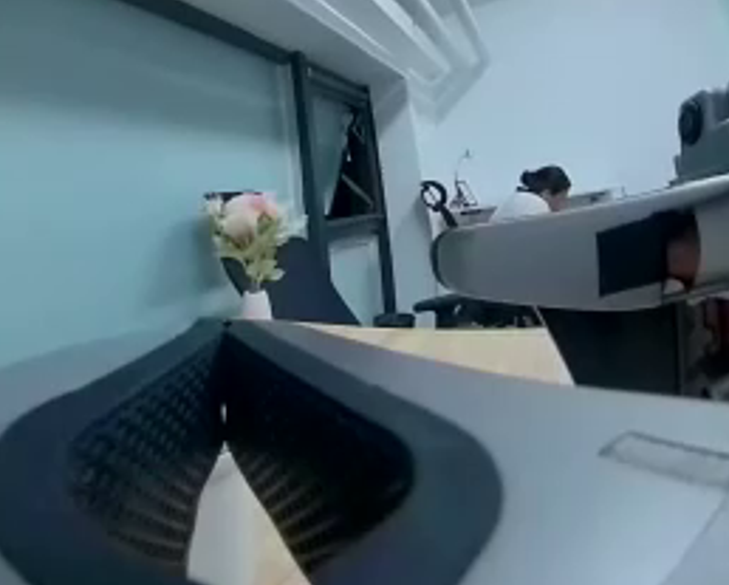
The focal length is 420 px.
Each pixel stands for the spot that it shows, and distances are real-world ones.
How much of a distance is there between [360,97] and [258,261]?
2256 millimetres

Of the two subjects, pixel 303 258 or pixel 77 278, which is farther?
pixel 303 258

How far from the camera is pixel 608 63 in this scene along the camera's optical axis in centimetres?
295.0

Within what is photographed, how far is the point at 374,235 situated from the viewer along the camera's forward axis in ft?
9.81

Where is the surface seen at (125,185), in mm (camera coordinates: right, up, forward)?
(-711, 289, 1130)

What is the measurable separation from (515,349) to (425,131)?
247.6 cm

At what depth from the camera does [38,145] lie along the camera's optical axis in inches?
33.05

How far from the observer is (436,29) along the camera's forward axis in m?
2.43

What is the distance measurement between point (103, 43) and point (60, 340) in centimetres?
90.7

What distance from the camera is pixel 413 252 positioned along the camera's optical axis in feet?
9.59

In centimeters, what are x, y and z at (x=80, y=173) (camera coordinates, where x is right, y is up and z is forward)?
(-77.4, 28.3, 97.8)

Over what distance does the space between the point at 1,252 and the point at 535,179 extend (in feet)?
7.85

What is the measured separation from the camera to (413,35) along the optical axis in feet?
8.06

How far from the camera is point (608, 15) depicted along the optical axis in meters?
2.85

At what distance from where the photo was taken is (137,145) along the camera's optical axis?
1152 millimetres

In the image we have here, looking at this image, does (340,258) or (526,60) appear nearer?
(340,258)

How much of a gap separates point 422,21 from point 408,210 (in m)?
1.21

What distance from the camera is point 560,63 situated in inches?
121.11

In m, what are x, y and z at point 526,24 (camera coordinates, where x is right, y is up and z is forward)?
(1.464, 2.007, 3.090)

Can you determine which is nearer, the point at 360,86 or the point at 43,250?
the point at 43,250

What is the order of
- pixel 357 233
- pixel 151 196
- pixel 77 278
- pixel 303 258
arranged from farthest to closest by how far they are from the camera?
1. pixel 357 233
2. pixel 303 258
3. pixel 151 196
4. pixel 77 278

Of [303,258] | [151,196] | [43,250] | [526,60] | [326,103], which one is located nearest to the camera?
[43,250]

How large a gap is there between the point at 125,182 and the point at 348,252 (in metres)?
1.66
